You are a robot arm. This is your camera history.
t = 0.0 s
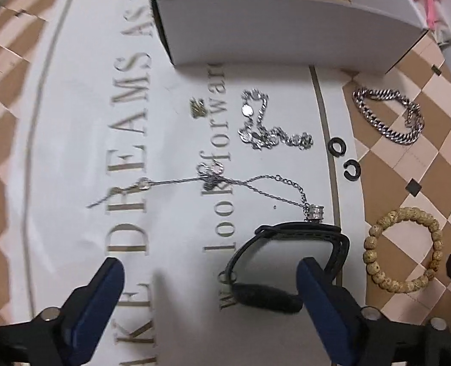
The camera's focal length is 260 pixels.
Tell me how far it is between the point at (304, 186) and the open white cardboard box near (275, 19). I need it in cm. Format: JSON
{"estimate_cm": 10.7}
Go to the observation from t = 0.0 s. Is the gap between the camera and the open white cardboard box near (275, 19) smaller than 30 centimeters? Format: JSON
{"estimate": true}
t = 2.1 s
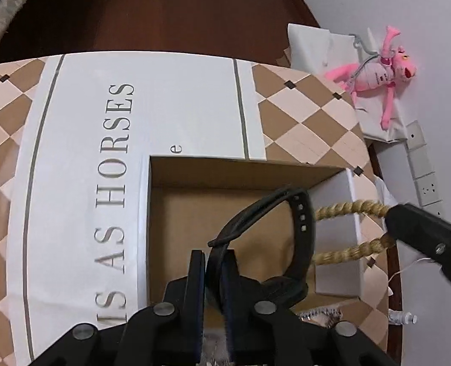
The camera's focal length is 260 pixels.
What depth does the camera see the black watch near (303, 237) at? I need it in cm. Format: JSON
{"estimate_cm": 14.1}
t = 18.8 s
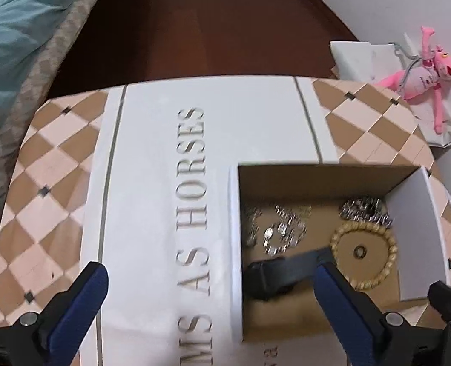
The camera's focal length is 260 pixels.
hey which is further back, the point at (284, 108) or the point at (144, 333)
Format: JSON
{"estimate": "point at (284, 108)"}
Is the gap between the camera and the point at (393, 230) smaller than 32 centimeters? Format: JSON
{"estimate": true}
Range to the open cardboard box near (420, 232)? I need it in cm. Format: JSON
{"estimate_cm": 18.8}
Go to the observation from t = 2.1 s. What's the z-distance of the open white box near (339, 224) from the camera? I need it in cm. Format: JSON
{"estimate_cm": 22.7}
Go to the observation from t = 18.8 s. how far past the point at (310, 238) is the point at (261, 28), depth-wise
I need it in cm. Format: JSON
{"estimate_cm": 89.4}
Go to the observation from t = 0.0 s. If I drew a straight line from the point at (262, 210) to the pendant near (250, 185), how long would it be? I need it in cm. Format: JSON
{"estimate_cm": 1.8}
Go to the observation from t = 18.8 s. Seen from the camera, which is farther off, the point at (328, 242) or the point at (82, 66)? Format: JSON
{"estimate": "point at (82, 66)"}
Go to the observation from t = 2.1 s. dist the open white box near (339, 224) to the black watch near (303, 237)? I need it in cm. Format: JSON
{"estimate_cm": 10.7}
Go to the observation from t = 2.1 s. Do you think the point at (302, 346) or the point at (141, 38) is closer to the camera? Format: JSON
{"estimate": "point at (302, 346)"}
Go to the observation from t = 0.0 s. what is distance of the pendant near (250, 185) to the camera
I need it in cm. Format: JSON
{"estimate_cm": 16.4}
